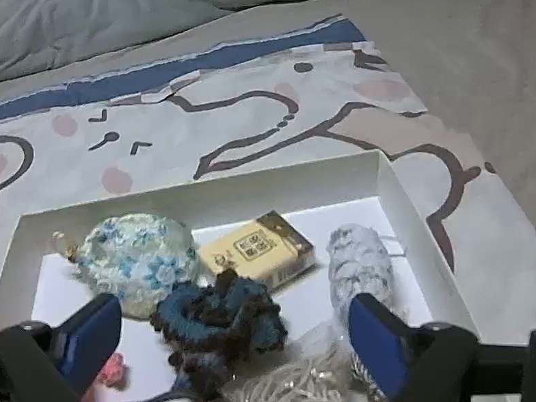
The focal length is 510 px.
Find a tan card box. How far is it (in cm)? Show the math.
Position in the image: (256, 258)
Edge pixels: (242, 224), (275, 290)
Span in the image = √((275 − 242)² + (290 − 224)²) = 74 px
Actual span ≈ 5.8 cm
Distance = focal length × actual span / span in the image = 510 × 5.8 / 74 = 40.0 cm
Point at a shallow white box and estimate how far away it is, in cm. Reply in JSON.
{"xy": [400, 191], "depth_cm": 38.2}
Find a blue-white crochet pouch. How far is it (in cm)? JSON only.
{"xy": [138, 258], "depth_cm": 37.7}
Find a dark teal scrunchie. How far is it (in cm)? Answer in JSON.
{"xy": [222, 321], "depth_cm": 29.3}
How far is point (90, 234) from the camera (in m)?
0.390
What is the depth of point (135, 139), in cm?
55.5
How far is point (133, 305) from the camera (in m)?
0.360
